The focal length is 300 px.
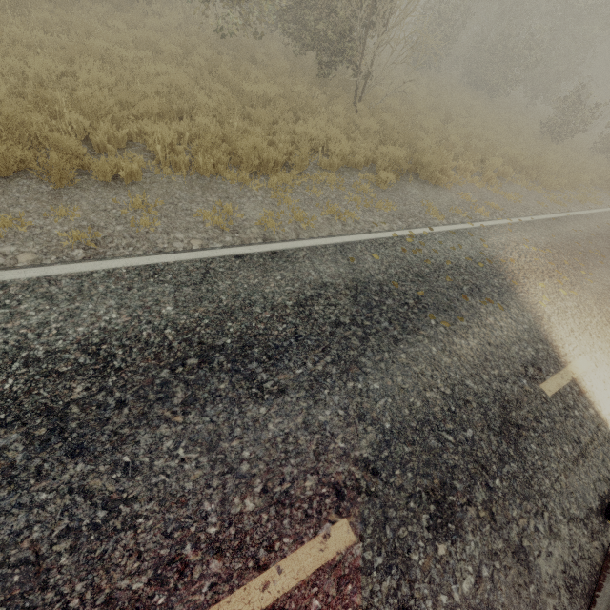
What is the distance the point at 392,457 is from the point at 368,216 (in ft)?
16.6

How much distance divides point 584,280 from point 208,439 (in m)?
8.64

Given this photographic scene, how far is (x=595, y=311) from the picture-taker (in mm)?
6180

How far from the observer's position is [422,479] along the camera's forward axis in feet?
9.77

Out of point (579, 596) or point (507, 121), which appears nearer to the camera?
point (579, 596)

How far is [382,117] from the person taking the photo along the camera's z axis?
10.8 m

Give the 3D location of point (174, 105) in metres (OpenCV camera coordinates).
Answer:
(-3.21, -4.93, 7.52)

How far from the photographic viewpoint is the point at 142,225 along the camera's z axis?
4598mm

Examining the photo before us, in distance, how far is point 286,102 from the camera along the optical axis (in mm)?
9297

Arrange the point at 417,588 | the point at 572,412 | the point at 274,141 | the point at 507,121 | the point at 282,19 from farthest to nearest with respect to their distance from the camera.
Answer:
the point at 507,121, the point at 282,19, the point at 274,141, the point at 572,412, the point at 417,588

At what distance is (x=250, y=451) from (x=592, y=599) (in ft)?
9.98

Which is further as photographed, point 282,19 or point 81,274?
point 282,19

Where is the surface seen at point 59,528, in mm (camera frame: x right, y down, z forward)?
(-1677, 1527, 2084)

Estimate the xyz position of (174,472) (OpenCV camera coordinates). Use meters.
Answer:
(-1.05, 1.36, 2.47)

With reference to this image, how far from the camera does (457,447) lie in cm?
331

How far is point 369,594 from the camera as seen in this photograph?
7.57 ft

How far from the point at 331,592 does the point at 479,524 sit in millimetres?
1571

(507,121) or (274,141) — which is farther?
(507,121)

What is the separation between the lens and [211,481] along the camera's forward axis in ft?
8.20

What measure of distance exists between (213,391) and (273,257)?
2.33 metres

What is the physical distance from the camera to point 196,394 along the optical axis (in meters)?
2.94

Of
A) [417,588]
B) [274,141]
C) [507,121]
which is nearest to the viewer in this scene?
[417,588]

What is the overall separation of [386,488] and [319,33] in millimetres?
15124
